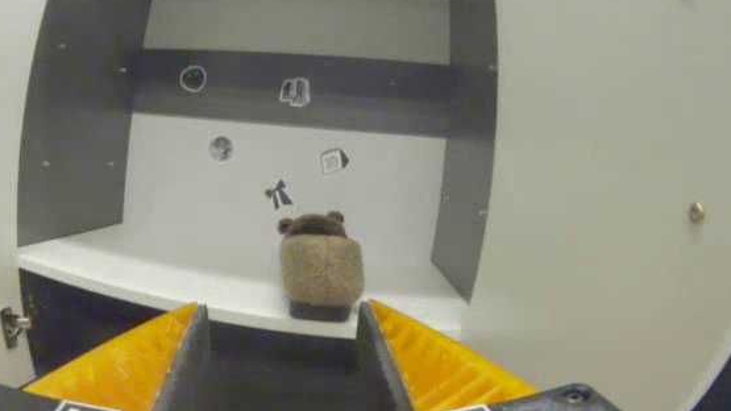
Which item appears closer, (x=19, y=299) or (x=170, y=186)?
(x=19, y=299)

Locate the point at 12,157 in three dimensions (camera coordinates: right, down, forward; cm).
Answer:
(-34.8, -4.0, 31.0)

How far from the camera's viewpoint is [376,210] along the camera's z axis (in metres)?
0.60

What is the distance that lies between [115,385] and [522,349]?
255 mm

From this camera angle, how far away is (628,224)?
17.5cm

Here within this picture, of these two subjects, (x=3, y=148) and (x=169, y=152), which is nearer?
(x=3, y=148)

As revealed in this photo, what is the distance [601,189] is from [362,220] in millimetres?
419

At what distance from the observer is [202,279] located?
0.41 m

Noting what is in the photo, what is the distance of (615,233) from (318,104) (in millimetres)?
464

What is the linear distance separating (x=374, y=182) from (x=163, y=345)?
0.49 meters

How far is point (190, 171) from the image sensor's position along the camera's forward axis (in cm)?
57.7

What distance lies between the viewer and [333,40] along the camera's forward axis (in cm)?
55.2

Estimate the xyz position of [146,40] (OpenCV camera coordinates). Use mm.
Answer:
(-335, -286, 541)

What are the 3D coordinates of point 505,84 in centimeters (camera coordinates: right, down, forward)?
(12.1, -10.9, 32.9)

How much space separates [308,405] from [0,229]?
0.41m

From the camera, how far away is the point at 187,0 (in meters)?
0.53

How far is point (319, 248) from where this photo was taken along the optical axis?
1.063 ft

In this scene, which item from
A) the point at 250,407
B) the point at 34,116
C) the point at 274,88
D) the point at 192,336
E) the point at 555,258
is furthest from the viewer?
the point at 274,88

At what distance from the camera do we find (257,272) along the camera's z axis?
47.2 centimetres

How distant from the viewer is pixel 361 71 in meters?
0.56

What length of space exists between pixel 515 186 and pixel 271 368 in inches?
16.94

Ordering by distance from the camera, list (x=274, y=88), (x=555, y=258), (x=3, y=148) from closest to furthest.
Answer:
(x=555, y=258) → (x=3, y=148) → (x=274, y=88)

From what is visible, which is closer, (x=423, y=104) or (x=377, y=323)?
(x=377, y=323)
